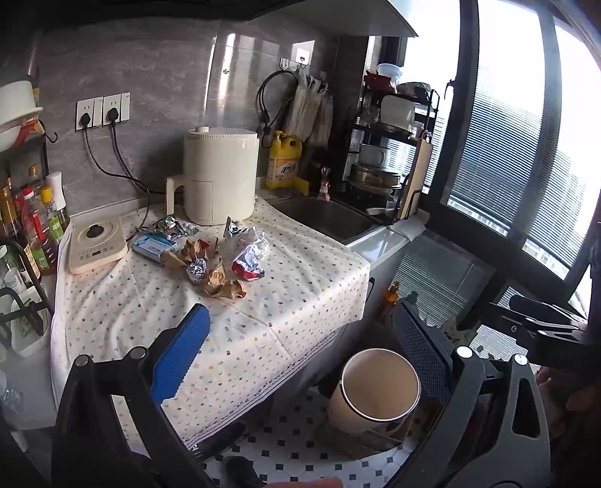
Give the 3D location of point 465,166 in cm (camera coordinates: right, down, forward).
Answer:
(67.0, -30.0, 72.0)

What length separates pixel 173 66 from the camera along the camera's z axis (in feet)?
1.53

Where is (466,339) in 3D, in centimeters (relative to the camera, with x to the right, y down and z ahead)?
(76.3, 45.3, 78.3)

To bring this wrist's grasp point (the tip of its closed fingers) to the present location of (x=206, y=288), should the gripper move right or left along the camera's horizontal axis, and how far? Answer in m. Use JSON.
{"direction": "left", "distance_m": 0.168}

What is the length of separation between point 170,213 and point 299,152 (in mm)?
572

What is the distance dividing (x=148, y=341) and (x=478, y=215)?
3.636ft

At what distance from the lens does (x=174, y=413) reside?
0.845ft

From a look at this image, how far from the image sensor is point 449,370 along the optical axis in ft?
0.20

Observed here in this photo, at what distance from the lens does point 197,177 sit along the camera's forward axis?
528 mm

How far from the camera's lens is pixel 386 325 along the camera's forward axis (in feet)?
3.54

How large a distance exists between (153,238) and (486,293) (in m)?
1.25

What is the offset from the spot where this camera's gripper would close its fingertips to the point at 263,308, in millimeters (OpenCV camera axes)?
(-65, 88, 270)

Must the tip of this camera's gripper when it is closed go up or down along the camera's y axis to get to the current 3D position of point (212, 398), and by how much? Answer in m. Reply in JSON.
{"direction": "down", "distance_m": 0.243}

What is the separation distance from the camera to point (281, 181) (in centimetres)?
92.1

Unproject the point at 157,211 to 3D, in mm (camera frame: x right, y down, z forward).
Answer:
(-437, -89, 610)

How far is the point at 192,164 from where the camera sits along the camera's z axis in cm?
51.9

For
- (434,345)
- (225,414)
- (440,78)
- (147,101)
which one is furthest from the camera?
(440,78)

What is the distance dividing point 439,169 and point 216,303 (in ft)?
3.06

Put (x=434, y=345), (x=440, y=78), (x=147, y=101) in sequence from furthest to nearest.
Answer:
(x=440, y=78), (x=147, y=101), (x=434, y=345)

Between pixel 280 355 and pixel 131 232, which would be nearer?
pixel 280 355

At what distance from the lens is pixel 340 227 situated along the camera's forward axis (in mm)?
927

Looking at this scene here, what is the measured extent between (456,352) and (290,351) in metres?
0.43

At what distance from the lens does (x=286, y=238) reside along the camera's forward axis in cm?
61.2

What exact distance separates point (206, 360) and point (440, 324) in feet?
3.65

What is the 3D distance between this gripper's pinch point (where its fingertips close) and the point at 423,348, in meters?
0.07

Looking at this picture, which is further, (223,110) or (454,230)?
(454,230)

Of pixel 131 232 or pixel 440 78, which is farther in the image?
pixel 440 78
